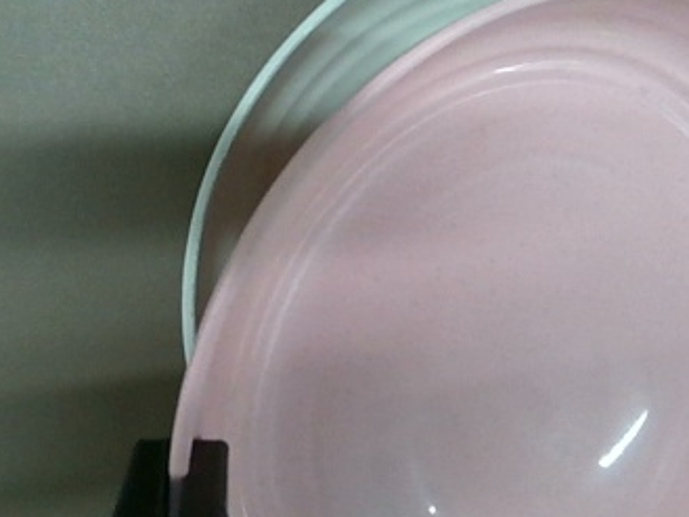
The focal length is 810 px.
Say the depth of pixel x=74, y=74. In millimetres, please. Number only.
202
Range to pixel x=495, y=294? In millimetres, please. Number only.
201
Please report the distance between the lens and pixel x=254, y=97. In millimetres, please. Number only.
208
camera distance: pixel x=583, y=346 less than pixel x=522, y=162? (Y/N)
N
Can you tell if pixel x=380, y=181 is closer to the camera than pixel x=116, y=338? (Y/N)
Y
